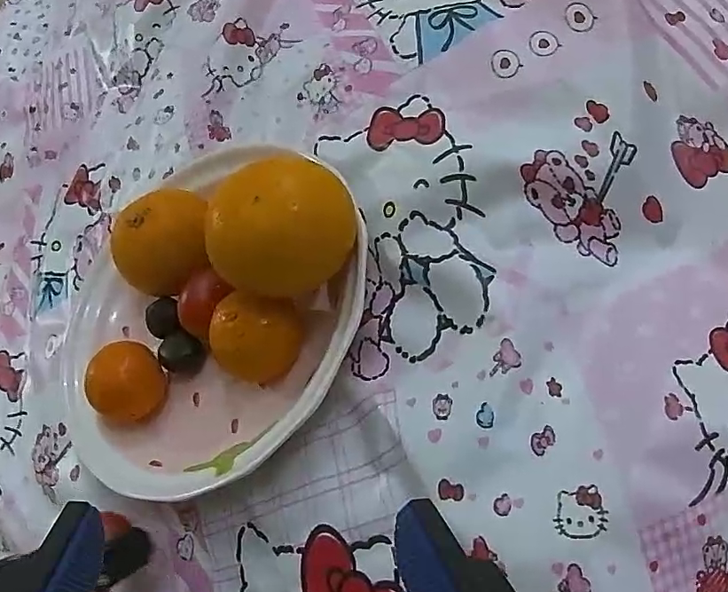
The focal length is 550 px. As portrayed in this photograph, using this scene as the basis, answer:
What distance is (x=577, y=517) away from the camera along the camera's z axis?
150 millimetres

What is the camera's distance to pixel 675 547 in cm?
13.4

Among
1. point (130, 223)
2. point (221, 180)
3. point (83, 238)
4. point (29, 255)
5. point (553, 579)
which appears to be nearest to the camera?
point (553, 579)

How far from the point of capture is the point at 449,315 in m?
0.21

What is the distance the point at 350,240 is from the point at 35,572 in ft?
0.57

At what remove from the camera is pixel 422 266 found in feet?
0.73

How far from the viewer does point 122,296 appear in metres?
0.31

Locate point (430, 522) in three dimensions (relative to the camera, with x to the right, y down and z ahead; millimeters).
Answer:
(15, 45, 104)

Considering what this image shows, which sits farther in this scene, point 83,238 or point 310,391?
point 83,238

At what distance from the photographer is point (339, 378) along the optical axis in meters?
0.23

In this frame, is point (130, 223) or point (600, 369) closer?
point (600, 369)

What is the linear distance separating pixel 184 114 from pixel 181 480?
9.35 inches

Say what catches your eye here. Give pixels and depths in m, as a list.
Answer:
- patterned tablecloth [668, 153]: 0.196 m

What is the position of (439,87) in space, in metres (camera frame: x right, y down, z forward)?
(0.040, -0.101, 0.253)

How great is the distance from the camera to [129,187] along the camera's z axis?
35.3 centimetres

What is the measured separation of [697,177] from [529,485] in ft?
0.46

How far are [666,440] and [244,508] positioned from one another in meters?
0.18

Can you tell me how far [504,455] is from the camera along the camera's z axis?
0.573ft
